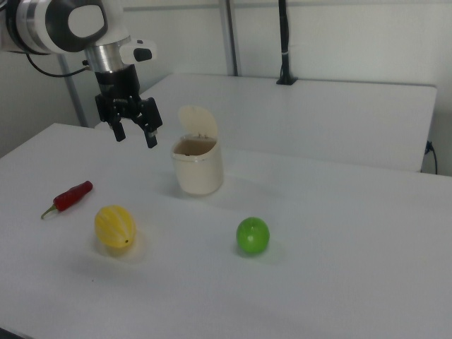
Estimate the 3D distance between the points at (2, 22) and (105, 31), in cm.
16.0
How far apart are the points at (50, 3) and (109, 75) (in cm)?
17.3
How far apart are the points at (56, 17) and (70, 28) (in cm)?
2.4
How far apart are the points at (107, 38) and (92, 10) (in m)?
0.07
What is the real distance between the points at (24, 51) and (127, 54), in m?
0.17
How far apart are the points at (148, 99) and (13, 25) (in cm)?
25.2
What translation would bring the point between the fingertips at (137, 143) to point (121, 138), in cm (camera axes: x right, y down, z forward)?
-3.9, -1.2, 1.9
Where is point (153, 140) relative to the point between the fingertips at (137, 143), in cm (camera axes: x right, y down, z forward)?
4.1, -0.3, -4.2
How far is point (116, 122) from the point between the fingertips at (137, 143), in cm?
6.2
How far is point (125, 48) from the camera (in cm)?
76.5
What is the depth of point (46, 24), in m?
0.65
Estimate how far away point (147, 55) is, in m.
0.78
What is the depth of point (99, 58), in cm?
76.1
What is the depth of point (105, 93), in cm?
80.8
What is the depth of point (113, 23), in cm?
74.5
